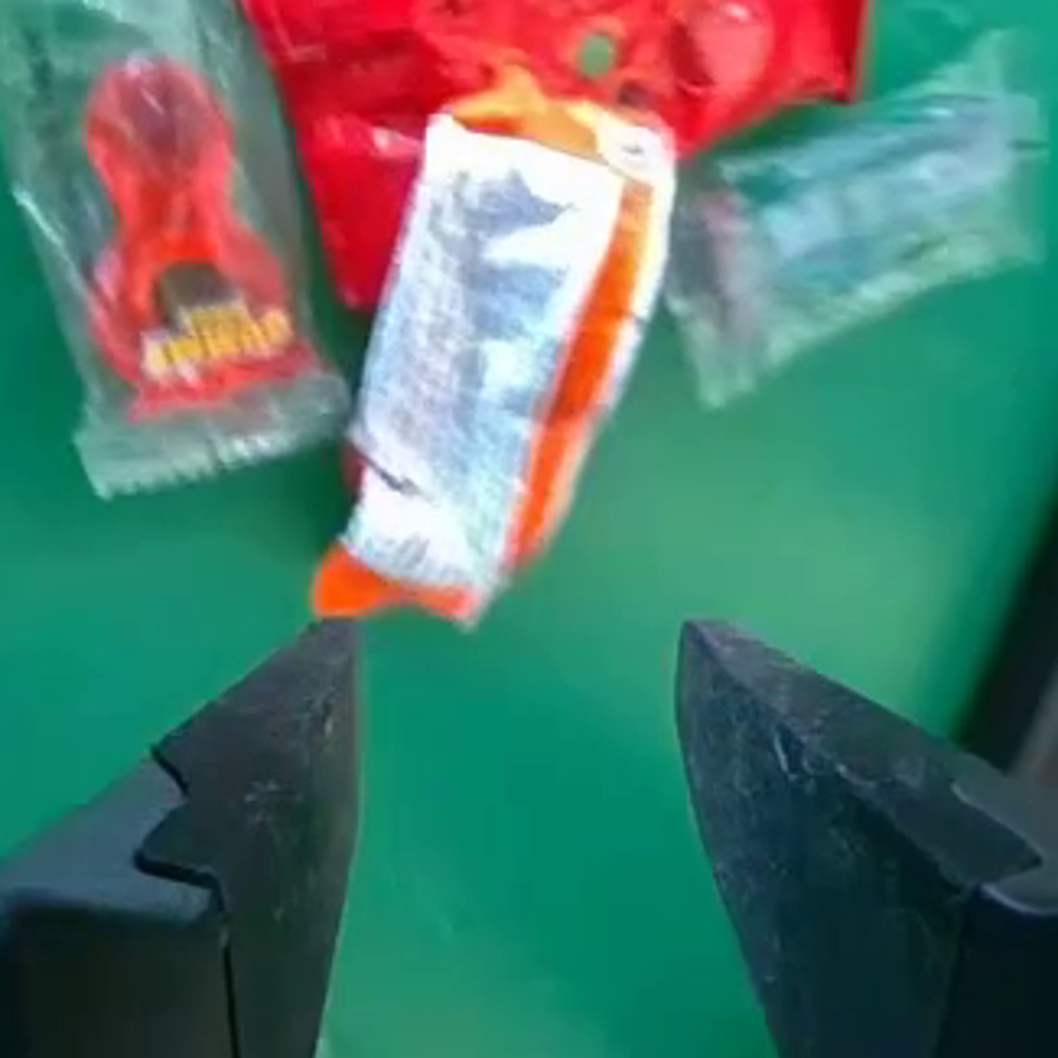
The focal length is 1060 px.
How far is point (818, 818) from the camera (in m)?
0.076
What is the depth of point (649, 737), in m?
0.201
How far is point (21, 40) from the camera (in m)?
0.132
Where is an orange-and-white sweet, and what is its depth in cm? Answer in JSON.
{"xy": [502, 346], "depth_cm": 14.9}
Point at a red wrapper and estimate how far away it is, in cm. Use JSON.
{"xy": [519, 21], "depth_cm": 14.3}
